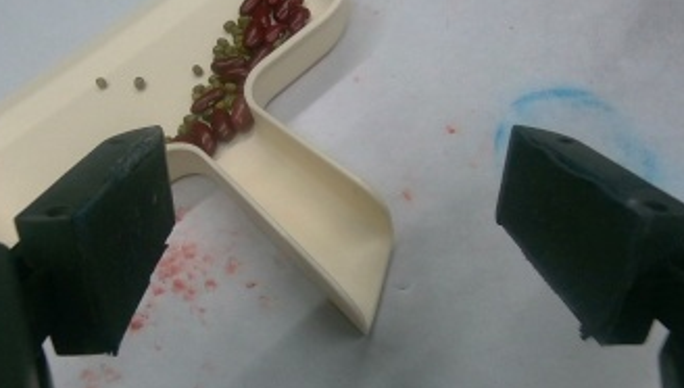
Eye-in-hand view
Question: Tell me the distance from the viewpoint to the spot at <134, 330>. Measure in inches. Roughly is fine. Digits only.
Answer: 5

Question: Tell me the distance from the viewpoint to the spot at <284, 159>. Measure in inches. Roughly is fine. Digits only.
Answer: 6

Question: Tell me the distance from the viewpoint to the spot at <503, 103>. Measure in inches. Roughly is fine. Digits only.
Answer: 6

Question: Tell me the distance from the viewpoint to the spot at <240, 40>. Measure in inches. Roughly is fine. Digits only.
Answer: 7

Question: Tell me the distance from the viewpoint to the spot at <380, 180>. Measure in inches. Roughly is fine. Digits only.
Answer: 6

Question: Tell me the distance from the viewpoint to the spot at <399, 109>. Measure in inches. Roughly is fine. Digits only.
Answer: 6

